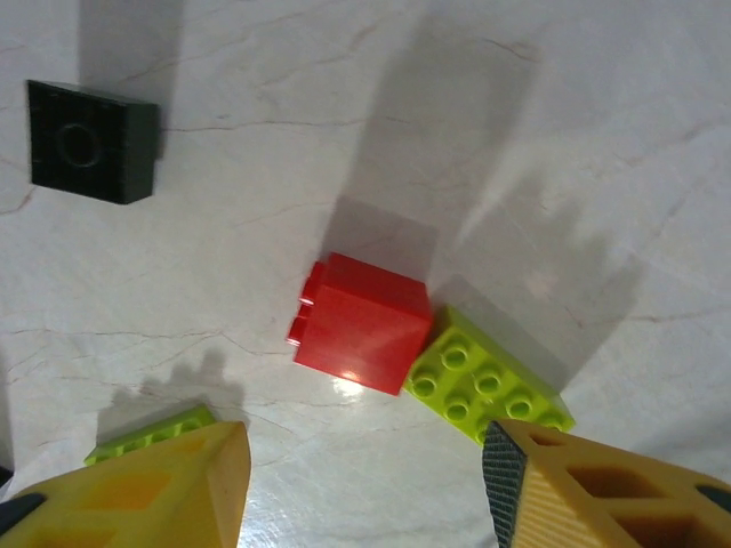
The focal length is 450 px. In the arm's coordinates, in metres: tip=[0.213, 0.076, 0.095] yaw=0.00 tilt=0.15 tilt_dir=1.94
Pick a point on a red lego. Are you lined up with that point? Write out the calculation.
Red lego: pixel (359, 330)
Going straight down, the gripper lands at: (375, 330)
Gap right in the picture: about -0.006 m
Gap up in the picture: about 0.000 m
Picture right, in the arm's axes = (cos(yaw), sin(yaw)) = (cos(0.00), sin(0.00)) = (1.000, 0.000)
Picture up, in the arm's axes = (-sin(yaw), cos(yaw)) = (0.000, 1.000)
Move = gap right * picture right + gap up * picture up = -0.006 * (1.000, 0.000) + 0.000 * (0.000, 1.000) = (-0.006, 0.000) m
Target = tip + move = (0.213, 0.076) + (-0.006, 0.000) = (0.207, 0.076) m
Distance to move = sqrt((-0.006)^2 + 0.000^2) = 0.006 m
Lined up (within 0.02 m)? 0.006 < 0.02, so yes
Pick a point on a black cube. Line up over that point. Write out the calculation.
Black cube: pixel (95, 139)
Going straight down, the gripper lands at: (375, 330)
Gap right in the picture: about -0.087 m
Gap up in the picture: about 0.061 m
Picture right, in the arm's axes = (cos(yaw), sin(yaw)) = (cos(0.00), sin(0.00)) = (1.000, 0.000)
Picture up, in the arm's axes = (-sin(yaw), cos(yaw)) = (0.000, 1.000)
Move = gap right * picture right + gap up * picture up = -0.087 * (1.000, 0.000) + 0.061 * (0.000, 1.000) = (-0.087, 0.061) m
Target = tip + move = (0.213, 0.076) + (-0.087, 0.061) = (0.126, 0.137) m
Distance to move = sqrt((-0.087)^2 + 0.061^2) = 0.106 m
Lined up to begin with (within 0.02 m)? 0.106 >= 0.02, so no
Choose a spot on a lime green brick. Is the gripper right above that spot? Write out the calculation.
Lime green brick: pixel (197, 417)
Going straight down, the gripper lands at: (375, 330)
Gap right in the picture: about -0.078 m
Gap up in the picture: about -0.055 m
Picture right, in the arm's axes = (cos(yaw), sin(yaw)) = (cos(0.00), sin(0.00)) = (1.000, 0.000)
Picture up, in the arm's axes = (-sin(yaw), cos(yaw)) = (0.000, 1.000)
Move = gap right * picture right + gap up * picture up = -0.078 * (1.000, 0.000) + (-0.055) * (0.000, 1.000) = (-0.078, -0.055) m
Target = tip + move = (0.213, 0.076) + (-0.078, -0.055) = (0.135, 0.021) m
Distance to move = sqrt((-0.078)^2 + (-0.055)^2) = 0.095 m
Lined up (within 0.02 m)? 0.095 >= 0.02, so no
